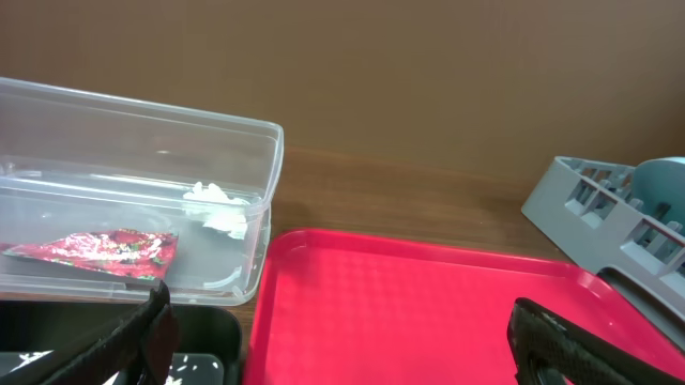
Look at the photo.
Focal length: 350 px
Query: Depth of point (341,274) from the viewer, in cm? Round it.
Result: 35 centimeters
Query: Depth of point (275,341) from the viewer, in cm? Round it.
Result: 27 centimeters
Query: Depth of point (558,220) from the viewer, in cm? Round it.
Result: 50 centimeters
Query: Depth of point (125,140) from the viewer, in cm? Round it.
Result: 39 centimeters
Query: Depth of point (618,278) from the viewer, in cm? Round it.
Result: 42 centimeters
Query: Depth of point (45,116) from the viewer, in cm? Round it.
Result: 37 centimeters
